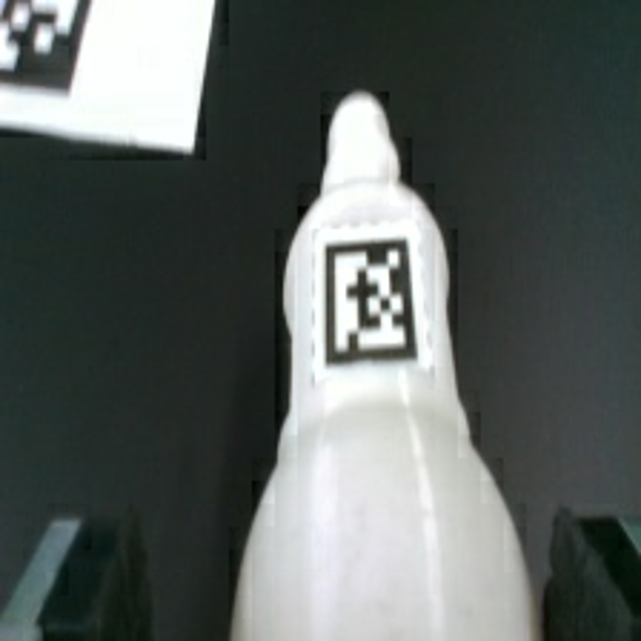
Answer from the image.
[request] Is a white bulb in the frame? True or false?
[reply] True.
[request] From this vantage point, how far off is pixel <207, 204>?
[reply] Approx. 163mm.
[request] How far back from the lens is pixel <373, 496>?
[reply] Approx. 74mm.
